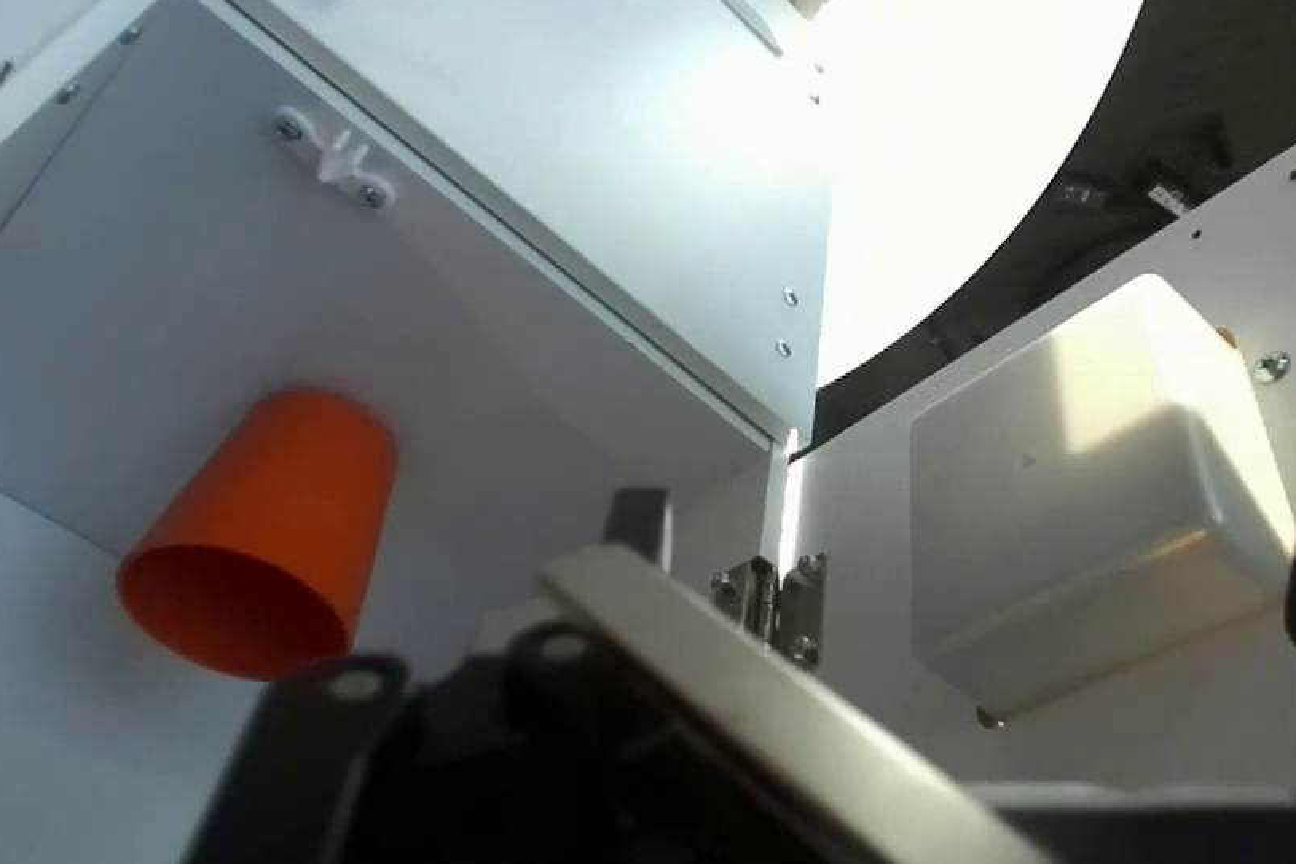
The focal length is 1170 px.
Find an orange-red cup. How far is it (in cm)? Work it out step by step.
Pixel: (271, 539)
Opposite edges: (198, 473), (361, 608)
Apparent span = √((361 − 198)² + (608 − 473)²) = 212 px
True span ≈ 7.2 cm
Depth = focal length × true span ÷ apparent span = 1170 × 7.2 ÷ 212 = 39.7 cm
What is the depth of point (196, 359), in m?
0.421
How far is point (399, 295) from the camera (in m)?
0.394
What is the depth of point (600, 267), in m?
0.390
